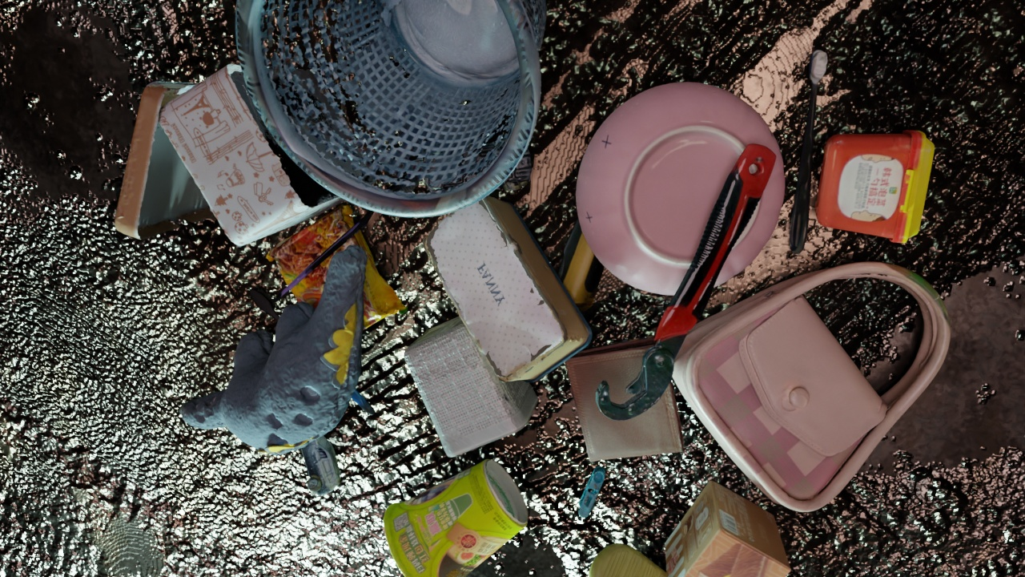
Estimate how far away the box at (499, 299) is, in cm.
68.0
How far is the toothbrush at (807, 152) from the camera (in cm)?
65.7
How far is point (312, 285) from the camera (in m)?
0.733
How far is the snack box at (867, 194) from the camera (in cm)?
62.6
